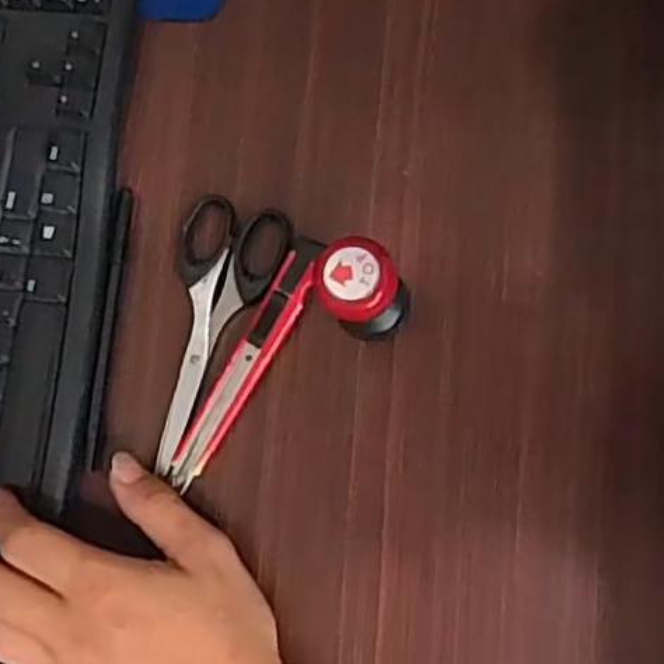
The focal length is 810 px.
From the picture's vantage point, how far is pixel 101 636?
1.171 feet

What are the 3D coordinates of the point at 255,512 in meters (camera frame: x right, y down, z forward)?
(-0.037, 0.088, 0.409)

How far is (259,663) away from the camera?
14.17 inches

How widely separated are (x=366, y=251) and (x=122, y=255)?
159 millimetres

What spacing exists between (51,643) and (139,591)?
0.139 ft

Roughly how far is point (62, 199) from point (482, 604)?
291mm

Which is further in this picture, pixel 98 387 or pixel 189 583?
pixel 98 387

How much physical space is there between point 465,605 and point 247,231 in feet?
0.692

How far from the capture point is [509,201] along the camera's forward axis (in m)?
0.416

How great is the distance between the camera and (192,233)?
423 millimetres

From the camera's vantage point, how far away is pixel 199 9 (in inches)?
17.73

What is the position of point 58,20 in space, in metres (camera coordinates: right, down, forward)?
(-0.153, -0.174, 0.441)

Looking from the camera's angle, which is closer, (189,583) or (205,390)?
(189,583)

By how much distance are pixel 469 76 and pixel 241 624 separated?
11.35 inches

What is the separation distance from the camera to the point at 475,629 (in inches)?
15.12

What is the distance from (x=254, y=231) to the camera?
421 millimetres

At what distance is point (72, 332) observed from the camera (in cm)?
42.2

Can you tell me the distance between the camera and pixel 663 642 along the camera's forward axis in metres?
0.423

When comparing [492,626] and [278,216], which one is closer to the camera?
[492,626]

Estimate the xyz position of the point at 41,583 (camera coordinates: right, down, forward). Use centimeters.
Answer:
(-12.5, 10.8, 36.4)

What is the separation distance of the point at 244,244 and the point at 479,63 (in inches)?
6.18
